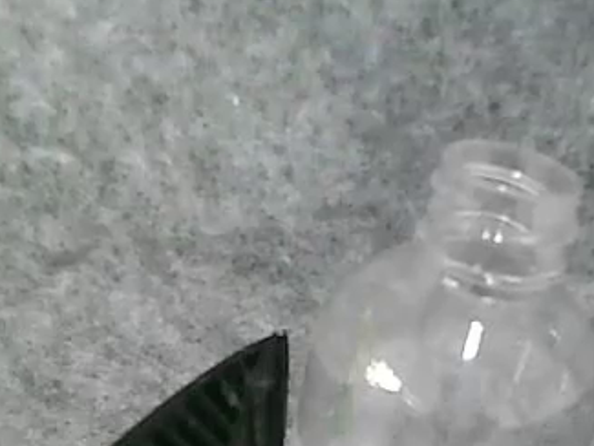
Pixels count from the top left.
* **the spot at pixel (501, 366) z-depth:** 13 cm.
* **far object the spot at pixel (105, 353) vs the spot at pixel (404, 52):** The spot at pixel (105, 353).
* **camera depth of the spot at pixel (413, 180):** 13 cm.
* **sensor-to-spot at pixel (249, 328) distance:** 14 cm.
